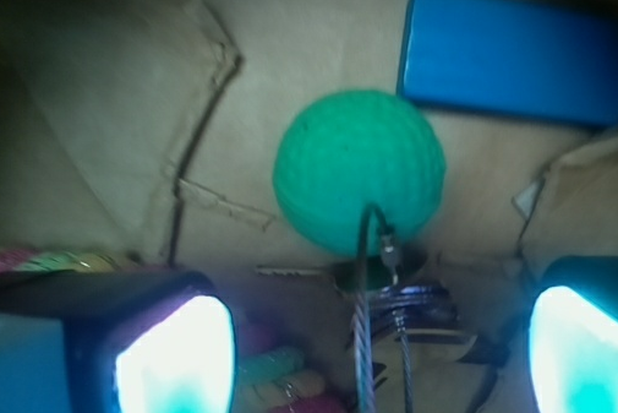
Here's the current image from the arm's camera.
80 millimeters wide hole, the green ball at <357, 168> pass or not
yep
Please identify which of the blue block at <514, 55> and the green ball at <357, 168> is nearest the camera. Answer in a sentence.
Of the blue block at <514, 55> and the green ball at <357, 168>, the one in front from the camera's view is the green ball.
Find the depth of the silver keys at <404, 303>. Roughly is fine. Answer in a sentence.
Seen from the camera, the silver keys at <404, 303> lies at a depth of 90 millimeters.
